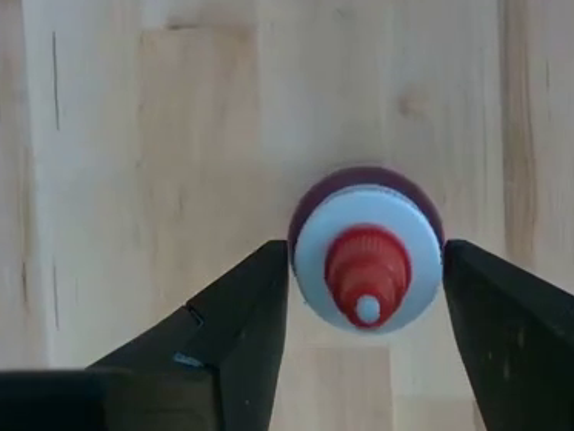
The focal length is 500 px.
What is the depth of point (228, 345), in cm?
6.4
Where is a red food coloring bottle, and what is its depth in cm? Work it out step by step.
Position in the image: (365, 265)
Edge pixels: (291, 250), (440, 250)
Size in the image = 440 - 291 = 149 px
Real size ≈ 2.7 cm
Distance from the camera = focal length × real size / size in the image = 500 × 2.7 / 149 = 9.1 cm
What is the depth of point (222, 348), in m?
0.063
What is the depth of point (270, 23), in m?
0.184
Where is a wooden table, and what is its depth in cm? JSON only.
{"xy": [70, 139], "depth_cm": 19.1}
